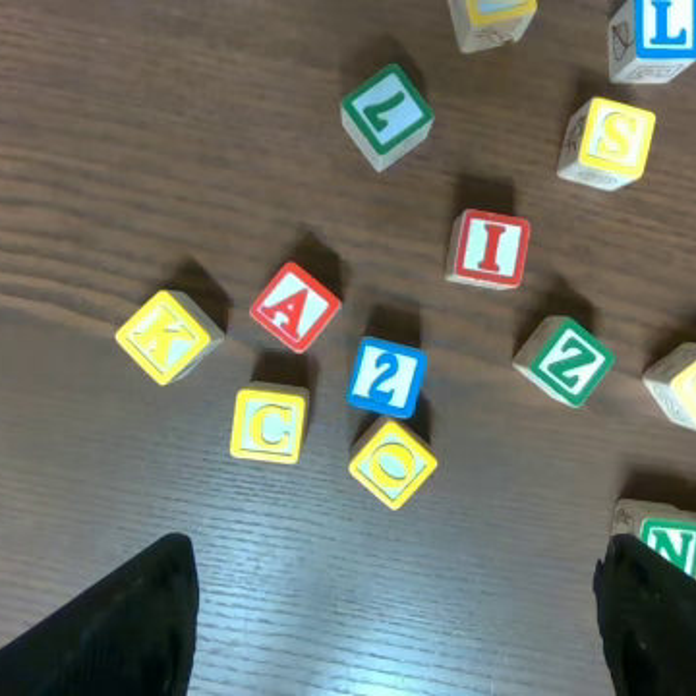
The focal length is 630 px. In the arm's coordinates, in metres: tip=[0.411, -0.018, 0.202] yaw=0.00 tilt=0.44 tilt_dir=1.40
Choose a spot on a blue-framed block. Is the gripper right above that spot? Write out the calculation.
Blue-framed block: pixel (374, 405)
Where the gripper would land: (357, 409)
Gap right in the picture ~ 0.006 m
Gap up in the picture ~ 0.005 m
Picture right, in the arm's axes = (cos(yaw), sin(yaw)) = (cos(0.00), sin(0.00)) = (1.000, 0.000)
Picture up, in the arm's axes = (-sin(yaw), cos(yaw)) = (0.000, 1.000)
Move = gap right * picture right + gap up * picture up = 0.006 * (1.000, 0.000) + 0.005 * (0.000, 1.000) = (0.006, 0.005) m
Goal = tip + move = (0.411, -0.018) + (0.006, 0.005) = (0.417, -0.013) m
Distance to move = sqrt(0.006**2 + 0.005**2) = 0.008 m
Lined up (within 0.02 m)? 0.008 < 0.02, so yes
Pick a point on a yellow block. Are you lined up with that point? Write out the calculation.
Yellow block: pixel (395, 461)
Where the gripper would land: (357, 409)
Gap right in the picture ~ 0.016 m
Gap up in the picture ~ -0.020 m
Picture right, in the arm's axes = (cos(yaw), sin(yaw)) = (cos(0.00), sin(0.00)) = (1.000, 0.000)
Picture up, in the arm's axes = (-sin(yaw), cos(yaw)) = (0.000, 1.000)
Move = gap right * picture right + gap up * picture up = 0.016 * (1.000, 0.000) + (-0.020) * (0.000, 1.000) = (0.016, -0.020) m
Goal = tip + move = (0.411, -0.018) + (0.016, -0.020) = (0.427, -0.038) m
Distance to move = sqrt(0.016**2 + (-0.020)**2) = 0.026 m
Lined up (within 0.02 m)? 0.026 >= 0.02, so no
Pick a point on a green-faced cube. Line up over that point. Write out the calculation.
Green-faced cube: pixel (385, 113)
Where the gripper would land: (357, 409)
Gap right in the picture ~ 0.010 m
Gap up in the picture ~ 0.130 m
Picture right, in the arm's axes = (cos(yaw), sin(yaw)) = (cos(0.00), sin(0.00)) = (1.000, 0.000)
Picture up, in the arm's axes = (-sin(yaw), cos(yaw)) = (0.000, 1.000)
Move = gap right * picture right + gap up * picture up = 0.010 * (1.000, 0.000) + 0.130 * (0.000, 1.000) = (0.010, 0.130) m
Goal = tip + move = (0.411, -0.018) + (0.010, 0.130) = (0.421, 0.112) m
Distance to move = sqrt(0.010**2 + 0.130**2) = 0.130 m
Lined up already (within 0.02 m)? 0.130 >= 0.02, so no
